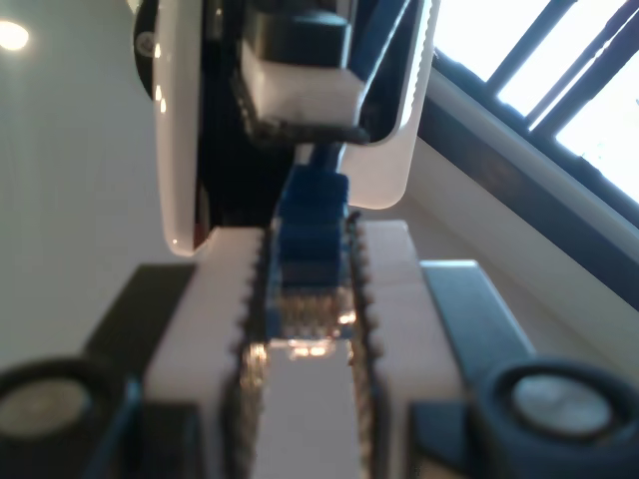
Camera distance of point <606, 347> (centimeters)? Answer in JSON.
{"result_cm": 221.6}
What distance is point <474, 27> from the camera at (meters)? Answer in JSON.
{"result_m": 2.229}
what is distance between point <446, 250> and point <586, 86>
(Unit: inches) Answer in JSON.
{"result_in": 30.3}
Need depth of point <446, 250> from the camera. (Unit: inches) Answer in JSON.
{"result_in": 89.2}
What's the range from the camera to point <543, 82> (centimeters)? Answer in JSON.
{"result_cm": 224.7}
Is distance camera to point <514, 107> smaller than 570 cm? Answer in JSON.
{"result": true}
